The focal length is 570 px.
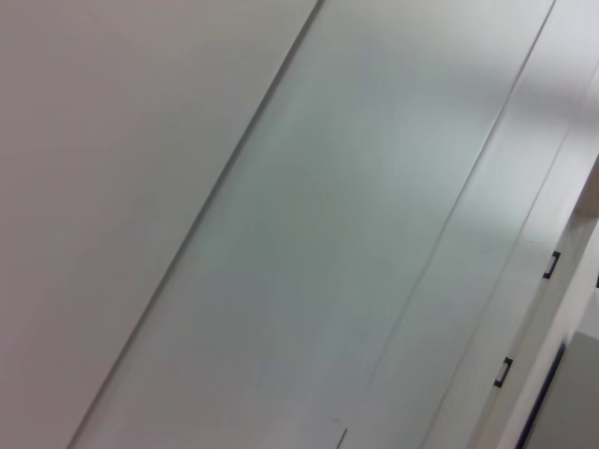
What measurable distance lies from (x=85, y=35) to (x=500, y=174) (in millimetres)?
625

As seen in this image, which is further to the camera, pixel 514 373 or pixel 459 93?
pixel 514 373

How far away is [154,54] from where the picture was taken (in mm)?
307

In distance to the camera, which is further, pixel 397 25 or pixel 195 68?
pixel 397 25

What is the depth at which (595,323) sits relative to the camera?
1.39 metres

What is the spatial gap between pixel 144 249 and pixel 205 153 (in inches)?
2.74

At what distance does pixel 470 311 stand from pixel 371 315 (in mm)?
317

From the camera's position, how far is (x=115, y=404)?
36.2cm

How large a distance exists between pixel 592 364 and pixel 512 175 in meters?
0.68

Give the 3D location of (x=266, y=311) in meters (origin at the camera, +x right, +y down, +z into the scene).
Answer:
(-0.022, 0.067, 0.456)

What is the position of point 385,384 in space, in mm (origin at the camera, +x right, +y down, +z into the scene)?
(113, 195, 707)

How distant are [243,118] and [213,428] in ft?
0.79

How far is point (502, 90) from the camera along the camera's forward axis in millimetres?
682

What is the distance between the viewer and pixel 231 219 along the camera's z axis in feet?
1.28

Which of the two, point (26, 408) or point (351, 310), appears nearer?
point (26, 408)

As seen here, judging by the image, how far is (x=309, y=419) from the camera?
570 millimetres

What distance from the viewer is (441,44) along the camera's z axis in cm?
53.7

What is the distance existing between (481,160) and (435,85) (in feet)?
0.61

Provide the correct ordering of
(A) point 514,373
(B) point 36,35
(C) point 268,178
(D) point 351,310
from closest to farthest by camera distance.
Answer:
1. (B) point 36,35
2. (C) point 268,178
3. (D) point 351,310
4. (A) point 514,373

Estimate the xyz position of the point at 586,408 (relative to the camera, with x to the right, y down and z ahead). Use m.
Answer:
(0.625, 0.388, 1.228)

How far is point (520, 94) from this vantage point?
73.1 cm

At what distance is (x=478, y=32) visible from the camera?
587 millimetres

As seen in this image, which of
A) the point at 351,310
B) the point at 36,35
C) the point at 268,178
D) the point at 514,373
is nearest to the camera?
the point at 36,35
